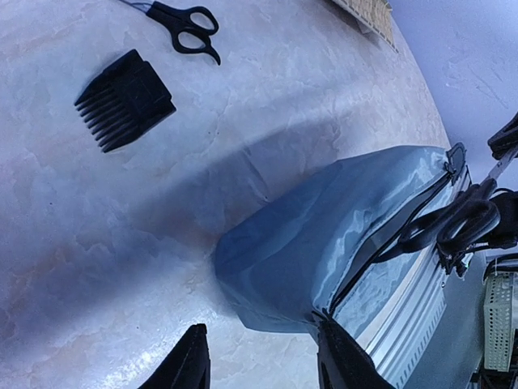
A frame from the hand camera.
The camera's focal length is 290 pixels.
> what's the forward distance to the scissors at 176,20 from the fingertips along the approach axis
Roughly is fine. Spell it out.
Seventeen centimetres.
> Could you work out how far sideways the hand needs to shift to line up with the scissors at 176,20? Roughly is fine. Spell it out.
Seven centimetres left.
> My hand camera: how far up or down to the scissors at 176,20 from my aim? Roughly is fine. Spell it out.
Thirteen centimetres up.
